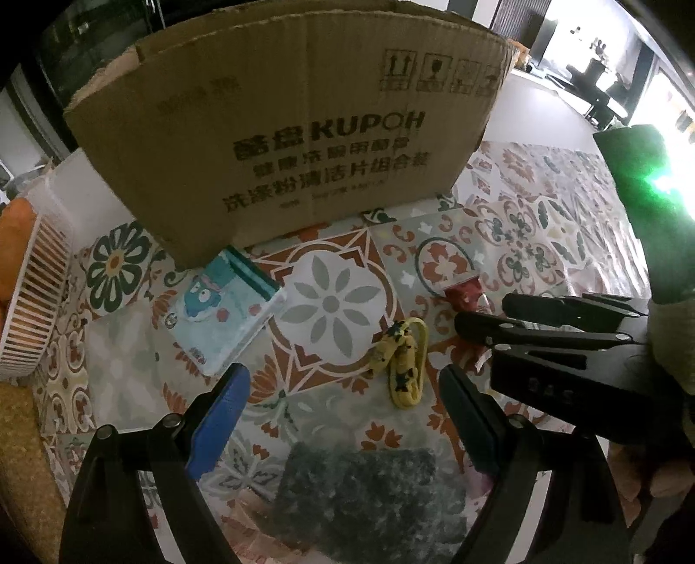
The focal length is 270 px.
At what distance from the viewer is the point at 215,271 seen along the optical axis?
15.5cm

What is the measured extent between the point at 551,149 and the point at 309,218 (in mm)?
414

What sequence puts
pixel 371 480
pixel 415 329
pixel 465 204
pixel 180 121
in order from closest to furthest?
pixel 180 121 → pixel 371 480 → pixel 415 329 → pixel 465 204

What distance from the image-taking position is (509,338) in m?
0.108

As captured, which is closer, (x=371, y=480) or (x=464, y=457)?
(x=371, y=480)

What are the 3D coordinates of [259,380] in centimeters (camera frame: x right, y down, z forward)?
(-5.5, 5.5, 16.1)

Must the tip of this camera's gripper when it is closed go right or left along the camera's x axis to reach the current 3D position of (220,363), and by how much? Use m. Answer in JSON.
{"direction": "left", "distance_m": 0.073}

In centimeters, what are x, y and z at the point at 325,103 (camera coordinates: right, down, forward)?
(-0.9, -8.6, 9.7)

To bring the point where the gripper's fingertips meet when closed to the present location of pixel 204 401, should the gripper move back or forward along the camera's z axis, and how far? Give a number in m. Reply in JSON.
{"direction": "back", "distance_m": 0.049}

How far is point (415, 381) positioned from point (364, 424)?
4.3 centimetres

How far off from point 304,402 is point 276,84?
17.2cm

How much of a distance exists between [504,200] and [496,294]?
111mm

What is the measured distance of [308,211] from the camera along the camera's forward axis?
6.80 inches

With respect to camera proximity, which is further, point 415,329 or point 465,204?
point 465,204

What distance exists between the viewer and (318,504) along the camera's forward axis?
0.373ft

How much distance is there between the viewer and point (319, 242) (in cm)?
19.5

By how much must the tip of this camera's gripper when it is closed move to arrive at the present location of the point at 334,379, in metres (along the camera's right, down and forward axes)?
(-0.006, 0.019, 0.034)

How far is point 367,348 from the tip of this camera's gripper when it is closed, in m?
0.044

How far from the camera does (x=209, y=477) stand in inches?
5.30

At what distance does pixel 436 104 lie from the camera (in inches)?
4.45

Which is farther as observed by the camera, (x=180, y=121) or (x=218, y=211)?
(x=218, y=211)

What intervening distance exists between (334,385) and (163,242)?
14.2 cm

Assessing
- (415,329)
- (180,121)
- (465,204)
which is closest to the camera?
(180,121)

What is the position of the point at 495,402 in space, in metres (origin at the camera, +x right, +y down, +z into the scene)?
(0.054, 0.038, 0.078)

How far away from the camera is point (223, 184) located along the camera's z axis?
0.120m

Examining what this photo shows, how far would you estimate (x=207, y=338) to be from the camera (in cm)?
13.9

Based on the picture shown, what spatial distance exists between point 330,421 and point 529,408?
6.18 inches
